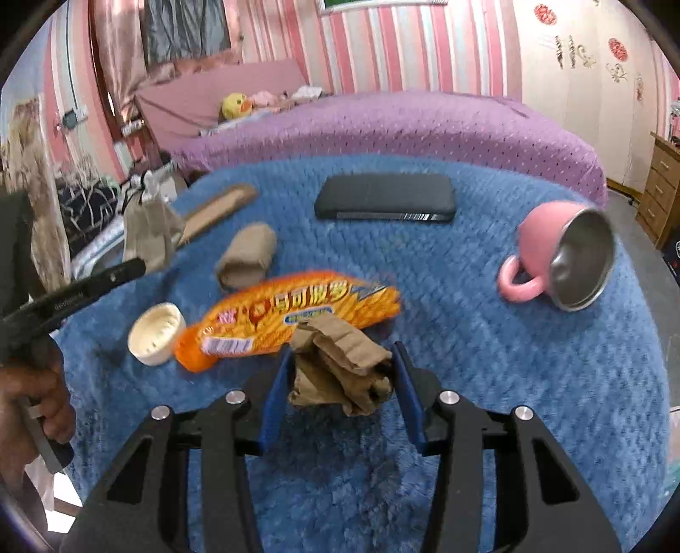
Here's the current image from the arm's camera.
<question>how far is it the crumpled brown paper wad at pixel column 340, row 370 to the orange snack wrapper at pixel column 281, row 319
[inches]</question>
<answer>They're about 2.6in apart.</answer>
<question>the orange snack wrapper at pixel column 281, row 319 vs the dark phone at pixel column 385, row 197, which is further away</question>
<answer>That's the dark phone.</answer>
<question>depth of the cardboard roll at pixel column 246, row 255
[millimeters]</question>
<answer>Close to 211mm.</answer>
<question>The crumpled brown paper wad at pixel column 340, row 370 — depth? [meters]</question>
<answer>It's roughly 0.108m from the lens.</answer>
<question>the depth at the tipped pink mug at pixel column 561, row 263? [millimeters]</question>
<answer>136mm or so.</answer>
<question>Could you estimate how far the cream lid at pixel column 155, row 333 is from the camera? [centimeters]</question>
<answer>Roughly 18.9cm.</answer>
